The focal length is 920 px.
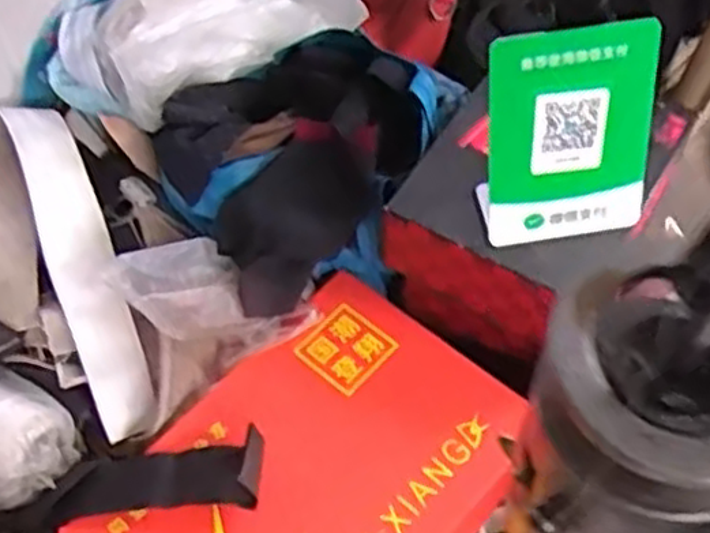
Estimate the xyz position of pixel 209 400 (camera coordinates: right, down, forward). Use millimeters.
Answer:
(-112, 102, 699)

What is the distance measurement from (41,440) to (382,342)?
26.2 centimetres

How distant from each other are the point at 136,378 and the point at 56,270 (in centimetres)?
11.4

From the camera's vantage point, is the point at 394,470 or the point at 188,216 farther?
the point at 188,216

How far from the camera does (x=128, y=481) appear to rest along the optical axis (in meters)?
0.658

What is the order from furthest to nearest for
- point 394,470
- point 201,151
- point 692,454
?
point 201,151
point 394,470
point 692,454

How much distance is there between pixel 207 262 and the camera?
72.7 cm

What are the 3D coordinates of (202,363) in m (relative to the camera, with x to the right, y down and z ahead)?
(-0.123, 0.078, 0.737)

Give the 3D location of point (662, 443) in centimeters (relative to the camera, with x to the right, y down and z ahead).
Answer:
(6.0, 3.4, 17.9)

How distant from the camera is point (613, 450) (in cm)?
18.3

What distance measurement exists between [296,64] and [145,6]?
0.135m

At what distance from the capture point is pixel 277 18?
80.1 cm

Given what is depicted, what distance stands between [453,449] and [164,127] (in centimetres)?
35.1

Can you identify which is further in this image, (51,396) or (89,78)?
(89,78)

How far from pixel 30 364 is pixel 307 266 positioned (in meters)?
0.235

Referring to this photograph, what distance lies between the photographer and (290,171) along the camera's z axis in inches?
28.33

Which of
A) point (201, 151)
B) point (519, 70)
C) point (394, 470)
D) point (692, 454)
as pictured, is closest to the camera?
point (692, 454)

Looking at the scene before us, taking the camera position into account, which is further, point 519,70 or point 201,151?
point 201,151

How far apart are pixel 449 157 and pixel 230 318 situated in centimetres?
20.9

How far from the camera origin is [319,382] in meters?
0.705

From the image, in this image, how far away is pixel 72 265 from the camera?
2.420 feet

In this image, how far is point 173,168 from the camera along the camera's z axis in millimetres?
743

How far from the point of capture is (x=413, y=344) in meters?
0.714
